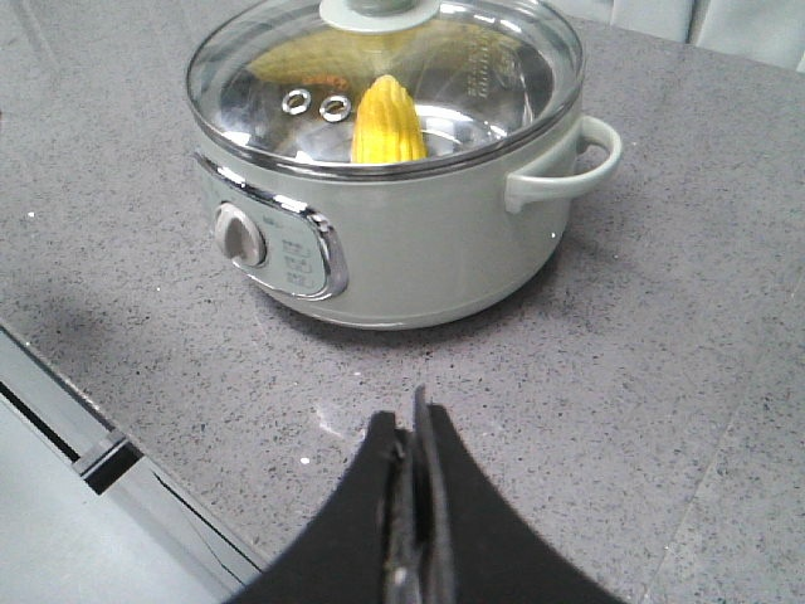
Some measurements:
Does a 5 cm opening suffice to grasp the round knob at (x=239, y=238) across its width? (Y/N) Y.
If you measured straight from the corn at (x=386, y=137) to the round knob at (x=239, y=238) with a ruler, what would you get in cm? 11.7 cm.
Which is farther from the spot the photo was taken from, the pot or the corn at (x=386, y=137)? The corn.
